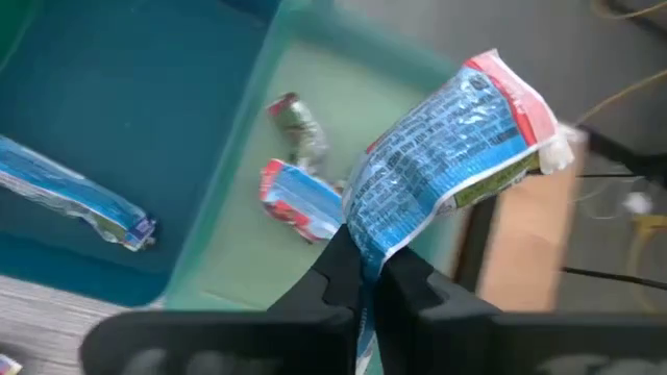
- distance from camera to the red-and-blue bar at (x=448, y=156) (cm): 8
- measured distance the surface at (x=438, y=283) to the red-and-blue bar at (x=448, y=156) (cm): 3
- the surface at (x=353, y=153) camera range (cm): 32
